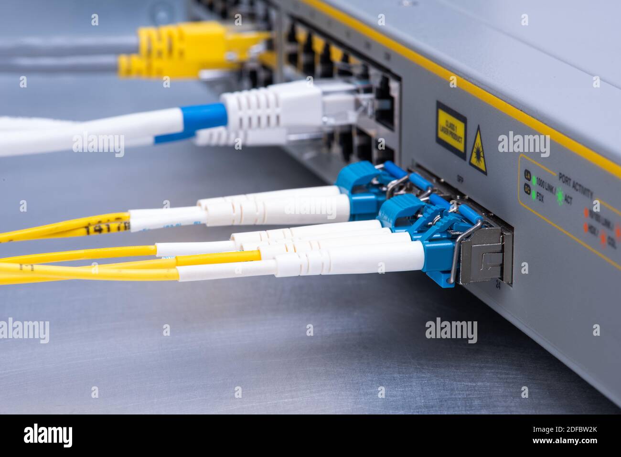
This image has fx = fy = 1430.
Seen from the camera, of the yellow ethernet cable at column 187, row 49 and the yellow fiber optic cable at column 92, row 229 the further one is the yellow ethernet cable.
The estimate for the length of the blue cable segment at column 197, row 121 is 2 cm.
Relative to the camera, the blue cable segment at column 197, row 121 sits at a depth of 33 cm.
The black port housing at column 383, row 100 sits 33 cm from the camera.
